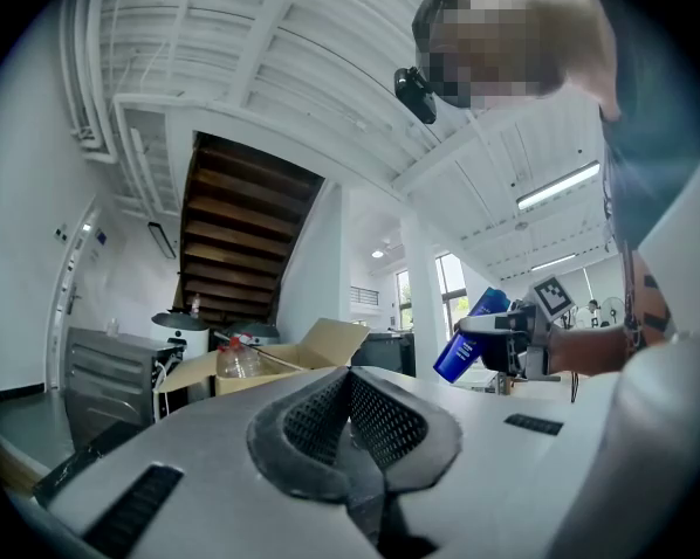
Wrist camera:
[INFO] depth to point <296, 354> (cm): 121.6
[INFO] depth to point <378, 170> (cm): 162.4
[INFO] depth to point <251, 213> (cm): 166.0
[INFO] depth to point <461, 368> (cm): 24.0
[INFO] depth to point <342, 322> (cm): 113.3
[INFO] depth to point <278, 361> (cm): 94.2
